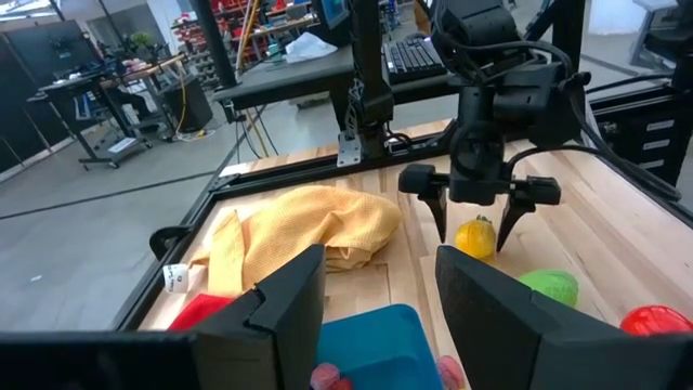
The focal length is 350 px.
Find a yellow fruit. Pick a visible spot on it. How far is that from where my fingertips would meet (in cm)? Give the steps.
Where the fingertips would meet: at (382, 260), depth ≈ 11.0 cm
Yellow fruit: at (474, 235), depth ≈ 54.6 cm
Ahead = object depth − fingertip depth = 54.6 − 11.0 = 43.6 cm
Right of the fingertips ≈ 18.5 cm
Down from the fingertips ≈ 3.7 cm
Straight-line distance = √(ahead² + right² + down²) = √(43.6² + 18.5² + 3.7²) = 47.5 cm
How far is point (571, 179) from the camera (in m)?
0.717
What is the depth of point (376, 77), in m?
0.628
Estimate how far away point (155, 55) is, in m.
5.064
